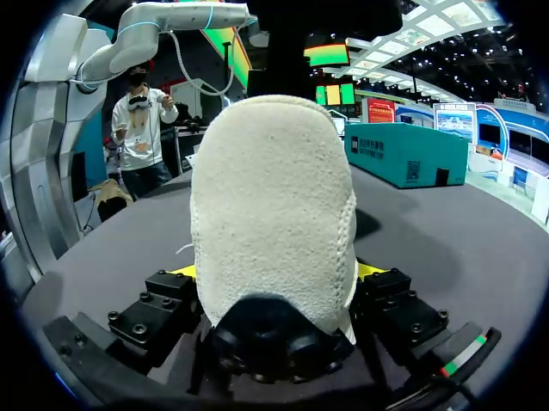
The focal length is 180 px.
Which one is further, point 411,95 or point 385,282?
point 411,95

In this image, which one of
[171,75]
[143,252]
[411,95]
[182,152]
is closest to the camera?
[143,252]

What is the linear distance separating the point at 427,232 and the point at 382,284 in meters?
0.179

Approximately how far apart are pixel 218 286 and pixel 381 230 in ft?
0.661

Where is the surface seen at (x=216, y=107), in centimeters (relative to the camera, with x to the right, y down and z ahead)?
(-187.2, -308.4, 501.0)

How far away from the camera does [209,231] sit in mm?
65

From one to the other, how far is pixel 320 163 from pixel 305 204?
1.5 cm

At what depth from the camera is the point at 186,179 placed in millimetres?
533

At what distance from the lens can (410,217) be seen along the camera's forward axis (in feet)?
0.696

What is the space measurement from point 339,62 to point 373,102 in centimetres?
198.2

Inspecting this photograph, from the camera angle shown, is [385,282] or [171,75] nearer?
[385,282]

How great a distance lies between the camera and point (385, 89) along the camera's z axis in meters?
5.350

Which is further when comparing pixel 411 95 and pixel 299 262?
pixel 411 95

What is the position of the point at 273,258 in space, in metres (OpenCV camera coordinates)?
(0.000, 0.018, 0.059)

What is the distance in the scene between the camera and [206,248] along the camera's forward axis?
6.6 cm

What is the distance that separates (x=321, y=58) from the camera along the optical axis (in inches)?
190.71

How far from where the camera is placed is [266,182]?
6.2 cm

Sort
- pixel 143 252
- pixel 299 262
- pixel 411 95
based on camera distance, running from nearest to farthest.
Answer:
pixel 299 262
pixel 143 252
pixel 411 95

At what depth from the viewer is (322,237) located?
6.0cm

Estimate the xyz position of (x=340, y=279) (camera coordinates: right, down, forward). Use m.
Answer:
(0.024, 0.028, 0.060)

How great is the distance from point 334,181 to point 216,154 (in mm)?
45

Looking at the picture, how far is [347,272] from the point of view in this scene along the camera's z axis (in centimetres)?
6.3

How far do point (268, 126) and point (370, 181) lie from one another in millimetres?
394
